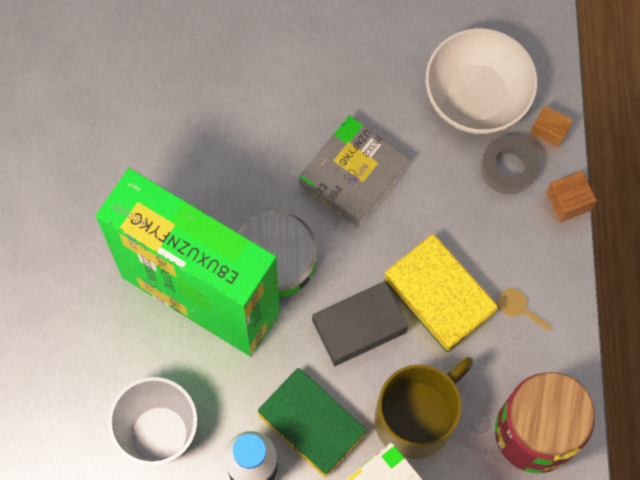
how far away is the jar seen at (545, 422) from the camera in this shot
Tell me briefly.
The depth is 143 centimetres.
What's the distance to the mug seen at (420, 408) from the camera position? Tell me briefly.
That's 155 centimetres.
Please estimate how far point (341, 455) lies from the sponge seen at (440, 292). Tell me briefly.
The distance is about 19 centimetres.
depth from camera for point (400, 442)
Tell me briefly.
The depth is 146 centimetres.
